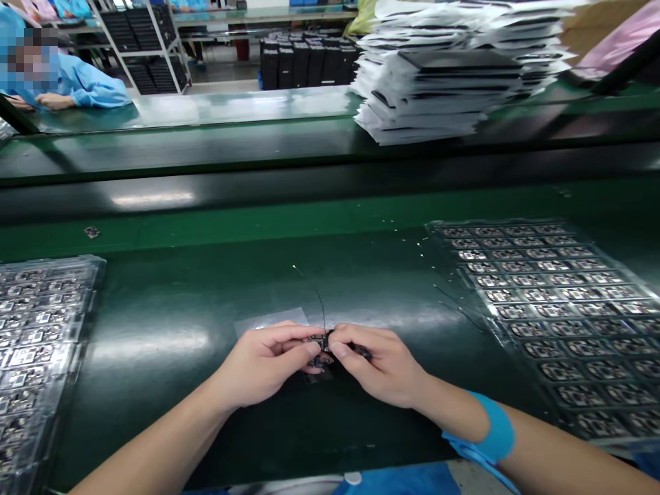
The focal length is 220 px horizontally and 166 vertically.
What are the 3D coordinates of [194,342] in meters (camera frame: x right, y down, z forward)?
(-0.186, 0.178, 0.265)

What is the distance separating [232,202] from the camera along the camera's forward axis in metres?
0.472

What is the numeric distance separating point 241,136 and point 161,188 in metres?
0.382

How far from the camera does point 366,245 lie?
446 mm

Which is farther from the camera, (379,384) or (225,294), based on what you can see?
(225,294)

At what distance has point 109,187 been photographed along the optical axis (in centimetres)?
41.1

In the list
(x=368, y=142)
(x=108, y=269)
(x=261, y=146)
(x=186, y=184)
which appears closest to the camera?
(x=108, y=269)

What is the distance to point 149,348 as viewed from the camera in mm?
245

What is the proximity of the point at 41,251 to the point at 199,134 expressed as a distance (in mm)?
634

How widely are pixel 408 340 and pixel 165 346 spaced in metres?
0.343

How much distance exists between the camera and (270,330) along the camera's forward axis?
22.4cm

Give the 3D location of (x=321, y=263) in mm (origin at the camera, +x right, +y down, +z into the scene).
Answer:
(-17, 37, 402)

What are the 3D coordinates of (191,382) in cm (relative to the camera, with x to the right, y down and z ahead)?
(-17.5, 23.3, 24.2)

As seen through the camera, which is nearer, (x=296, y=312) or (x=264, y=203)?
(x=296, y=312)

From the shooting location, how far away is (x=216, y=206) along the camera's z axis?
45.1 centimetres

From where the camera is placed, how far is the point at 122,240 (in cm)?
33.5

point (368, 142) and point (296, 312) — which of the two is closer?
point (296, 312)

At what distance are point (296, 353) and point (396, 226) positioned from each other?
1.242 feet

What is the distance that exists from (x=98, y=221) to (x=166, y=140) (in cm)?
45.9

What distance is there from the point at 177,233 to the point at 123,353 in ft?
0.908

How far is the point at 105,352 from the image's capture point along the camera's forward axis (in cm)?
22.6

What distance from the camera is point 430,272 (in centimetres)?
43.9

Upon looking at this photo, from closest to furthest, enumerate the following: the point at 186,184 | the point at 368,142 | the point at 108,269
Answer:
the point at 108,269
the point at 186,184
the point at 368,142
